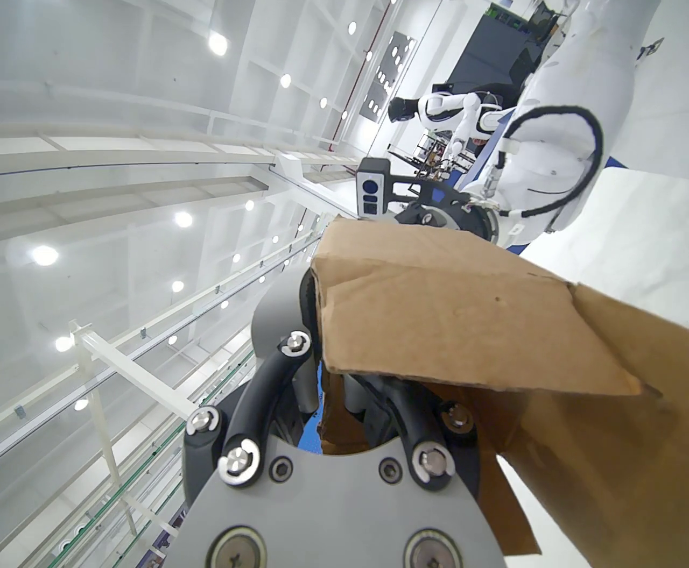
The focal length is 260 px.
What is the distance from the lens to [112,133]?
2819 millimetres

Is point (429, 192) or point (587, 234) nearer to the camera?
point (429, 192)

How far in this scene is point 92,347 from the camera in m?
2.87

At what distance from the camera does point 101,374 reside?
11.248ft

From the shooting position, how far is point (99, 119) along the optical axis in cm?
264.8

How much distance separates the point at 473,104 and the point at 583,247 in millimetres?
1915

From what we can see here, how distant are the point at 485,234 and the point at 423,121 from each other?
2358 mm

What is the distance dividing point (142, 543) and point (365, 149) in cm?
1179.3

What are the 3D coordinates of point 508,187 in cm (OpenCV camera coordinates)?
(16.9, -10.1, 24.4)

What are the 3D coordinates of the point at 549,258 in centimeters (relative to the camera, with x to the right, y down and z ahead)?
(42.2, -6.5, 49.0)

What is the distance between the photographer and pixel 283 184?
17.767 ft

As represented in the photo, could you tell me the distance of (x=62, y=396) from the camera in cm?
332.7

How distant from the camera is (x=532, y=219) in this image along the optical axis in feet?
0.83

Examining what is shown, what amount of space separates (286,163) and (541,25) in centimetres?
548.1

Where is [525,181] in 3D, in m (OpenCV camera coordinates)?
(0.183, -0.106, 0.240)

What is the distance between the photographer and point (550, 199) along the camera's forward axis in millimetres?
243

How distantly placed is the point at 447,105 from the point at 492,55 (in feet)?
15.60

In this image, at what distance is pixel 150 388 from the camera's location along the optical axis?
111.99 inches
